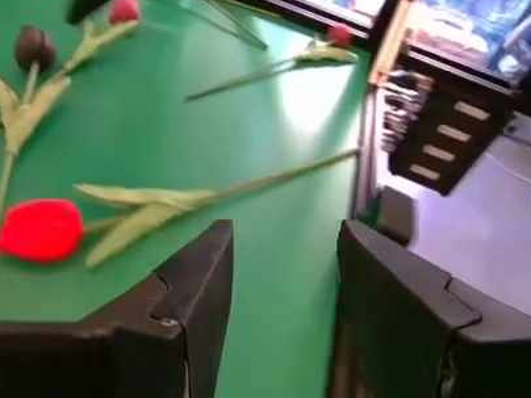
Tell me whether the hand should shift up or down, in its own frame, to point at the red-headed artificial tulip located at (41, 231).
It's down.
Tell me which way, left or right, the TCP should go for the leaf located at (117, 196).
That's left.
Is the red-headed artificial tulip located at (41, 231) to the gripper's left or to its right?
Left, as far as I can tell.
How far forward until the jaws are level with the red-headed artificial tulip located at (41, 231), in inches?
5 in more.
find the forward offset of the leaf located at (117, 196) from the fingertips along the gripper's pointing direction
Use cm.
16 cm from the fingertips.
